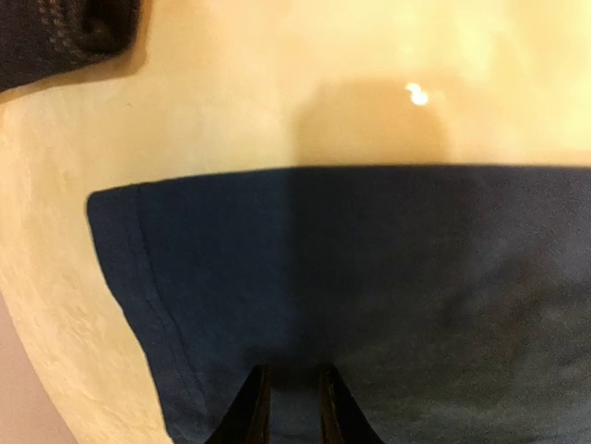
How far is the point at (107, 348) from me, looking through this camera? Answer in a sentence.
That's 13.2 centimetres.

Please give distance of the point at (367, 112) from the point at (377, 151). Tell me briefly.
~1.0 centimetres

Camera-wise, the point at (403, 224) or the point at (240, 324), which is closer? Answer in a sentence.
The point at (403, 224) sits closer.

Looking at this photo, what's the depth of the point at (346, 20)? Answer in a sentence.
The depth is 6.8 centimetres.

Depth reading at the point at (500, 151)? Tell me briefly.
Roughly 6.5 centimetres from the viewpoint.

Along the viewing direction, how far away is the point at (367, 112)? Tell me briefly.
7.3 centimetres.

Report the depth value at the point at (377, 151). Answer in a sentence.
The point at (377, 151) sits about 7.5 centimetres away.

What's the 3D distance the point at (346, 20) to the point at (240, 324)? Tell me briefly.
Roughly 9.1 centimetres.

